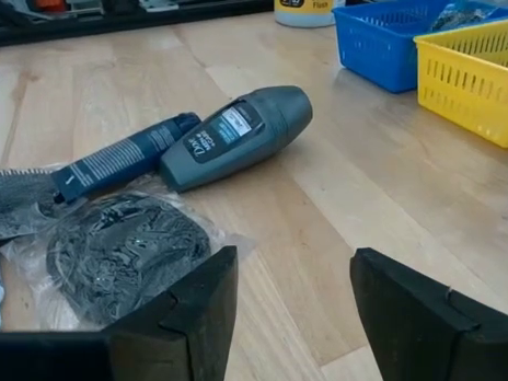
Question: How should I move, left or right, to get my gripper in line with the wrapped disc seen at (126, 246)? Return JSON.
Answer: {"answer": "left"}

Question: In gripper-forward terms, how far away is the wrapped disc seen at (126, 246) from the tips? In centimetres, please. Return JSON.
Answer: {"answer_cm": 6.4}

